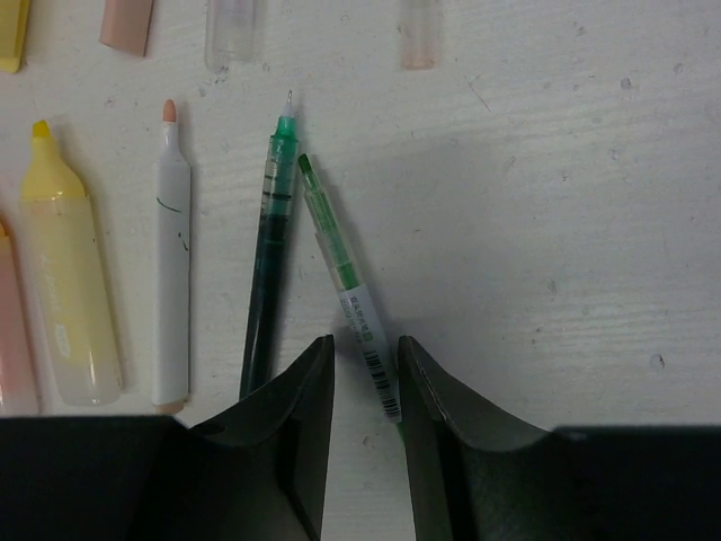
**Is the white pen at (171, 343)'s pixel x-coordinate greater than half the image width?**
no

**Suppose the white pen at (171, 343) was the goal and the gripper had been traveling to the right as the camera sees it. Has it overshot or stopped short?**
overshot

